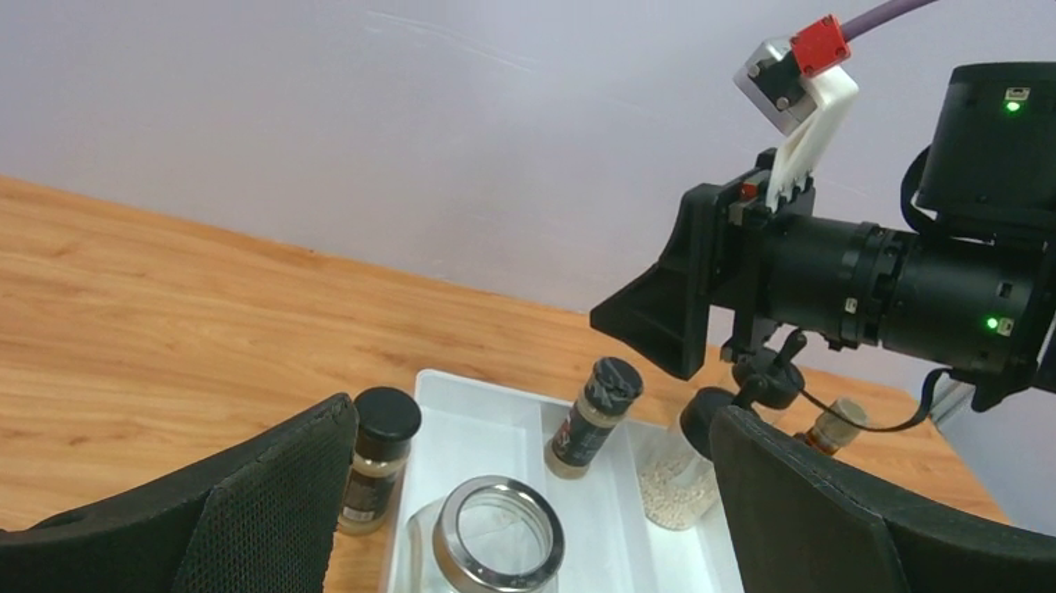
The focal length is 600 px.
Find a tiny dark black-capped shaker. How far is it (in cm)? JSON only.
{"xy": [614, 385], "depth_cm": 43.6}
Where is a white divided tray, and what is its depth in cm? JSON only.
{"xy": [650, 586], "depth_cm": 43.6}
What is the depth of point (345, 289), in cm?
57.7
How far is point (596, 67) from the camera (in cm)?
52.3
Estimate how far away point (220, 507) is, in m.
0.08
